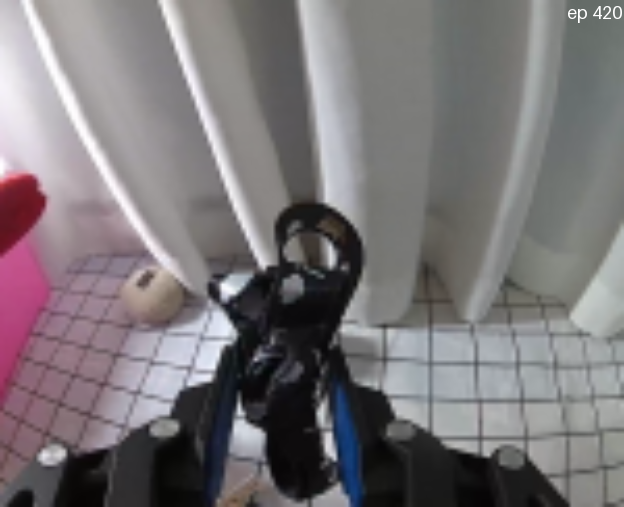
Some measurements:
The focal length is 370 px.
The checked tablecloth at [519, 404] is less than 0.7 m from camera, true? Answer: yes
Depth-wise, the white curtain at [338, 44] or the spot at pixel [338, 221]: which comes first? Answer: the spot at pixel [338, 221]
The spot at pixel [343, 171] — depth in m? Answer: about 0.257 m
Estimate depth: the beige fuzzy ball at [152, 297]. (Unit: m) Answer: about 0.368 m
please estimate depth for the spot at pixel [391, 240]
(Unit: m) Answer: about 0.289 m
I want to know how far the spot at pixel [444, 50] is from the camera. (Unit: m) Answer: about 0.236 m
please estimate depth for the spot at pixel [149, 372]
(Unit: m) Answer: about 0.340 m
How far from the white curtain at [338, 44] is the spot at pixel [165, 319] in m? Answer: about 0.320 m
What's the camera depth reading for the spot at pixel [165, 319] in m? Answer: about 0.378 m
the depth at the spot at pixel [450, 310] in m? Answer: about 0.378 m
